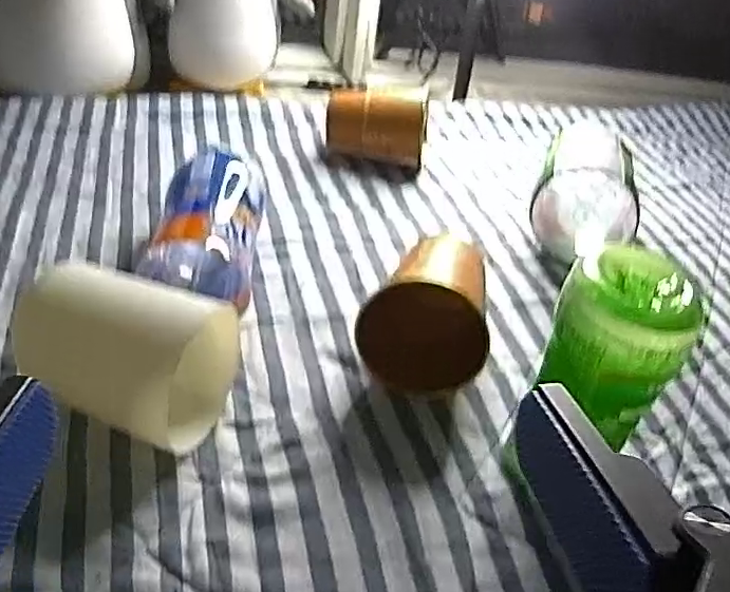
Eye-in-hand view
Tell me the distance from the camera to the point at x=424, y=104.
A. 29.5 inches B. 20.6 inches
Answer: B.
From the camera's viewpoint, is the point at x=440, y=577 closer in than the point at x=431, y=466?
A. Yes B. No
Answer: A.
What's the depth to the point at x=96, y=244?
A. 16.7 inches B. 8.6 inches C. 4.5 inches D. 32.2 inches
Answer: A.
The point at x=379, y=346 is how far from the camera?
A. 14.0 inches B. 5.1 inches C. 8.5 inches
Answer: A.
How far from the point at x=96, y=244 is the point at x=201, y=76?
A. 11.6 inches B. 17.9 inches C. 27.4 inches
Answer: A.
